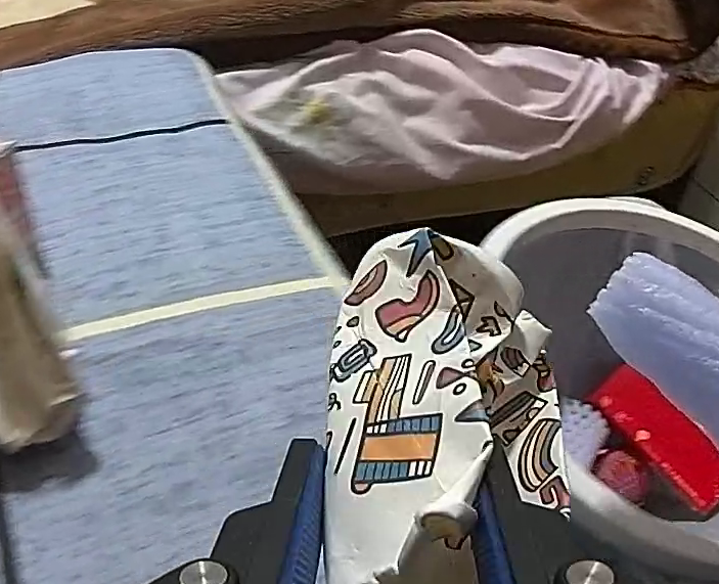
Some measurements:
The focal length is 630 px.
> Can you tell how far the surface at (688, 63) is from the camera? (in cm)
I'd say 80.2 cm.
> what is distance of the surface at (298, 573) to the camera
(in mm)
Roughly 85 mm from the viewpoint.
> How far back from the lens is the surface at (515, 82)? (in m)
0.695 m from the camera.
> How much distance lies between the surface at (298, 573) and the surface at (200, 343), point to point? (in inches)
Estimated: 6.8 in.
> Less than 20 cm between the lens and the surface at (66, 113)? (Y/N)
N
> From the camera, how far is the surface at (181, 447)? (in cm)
21.3 cm, roughly.
